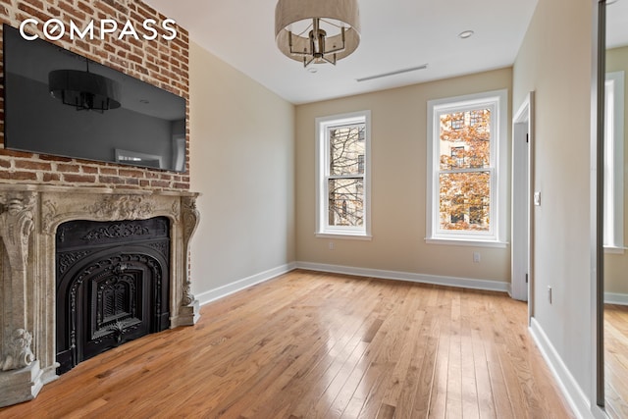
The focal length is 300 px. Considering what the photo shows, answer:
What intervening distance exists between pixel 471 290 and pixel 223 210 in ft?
11.0

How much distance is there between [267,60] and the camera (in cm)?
362

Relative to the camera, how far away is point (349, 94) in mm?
4715

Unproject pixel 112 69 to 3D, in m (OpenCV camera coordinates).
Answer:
(-1.60, -1.11, 2.35)

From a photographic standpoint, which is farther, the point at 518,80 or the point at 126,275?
the point at 518,80

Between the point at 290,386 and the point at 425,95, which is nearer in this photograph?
the point at 290,386

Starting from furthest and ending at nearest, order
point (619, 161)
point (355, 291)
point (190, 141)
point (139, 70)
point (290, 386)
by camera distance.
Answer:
point (355, 291) → point (190, 141) → point (139, 70) → point (290, 386) → point (619, 161)

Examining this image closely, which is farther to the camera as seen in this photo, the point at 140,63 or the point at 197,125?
the point at 197,125

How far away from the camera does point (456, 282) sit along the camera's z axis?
4.08 meters

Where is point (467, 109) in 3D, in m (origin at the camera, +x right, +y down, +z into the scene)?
(2.12, -1.38, 4.09)

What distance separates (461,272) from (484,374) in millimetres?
2282

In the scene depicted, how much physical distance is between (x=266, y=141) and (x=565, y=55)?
347 cm

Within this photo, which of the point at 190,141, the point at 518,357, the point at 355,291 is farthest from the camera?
the point at 355,291

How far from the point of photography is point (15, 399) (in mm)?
1684

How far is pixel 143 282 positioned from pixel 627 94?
333 centimetres

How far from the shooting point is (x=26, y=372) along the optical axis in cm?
171

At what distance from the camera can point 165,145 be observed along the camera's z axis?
281 cm

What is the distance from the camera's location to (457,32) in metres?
3.02

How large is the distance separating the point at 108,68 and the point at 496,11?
132 inches

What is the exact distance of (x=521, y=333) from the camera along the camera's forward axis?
8.53 ft

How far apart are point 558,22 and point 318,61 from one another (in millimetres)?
1758

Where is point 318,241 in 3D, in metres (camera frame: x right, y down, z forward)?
(0.08, 0.55, 5.07)

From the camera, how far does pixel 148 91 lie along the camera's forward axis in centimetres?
265
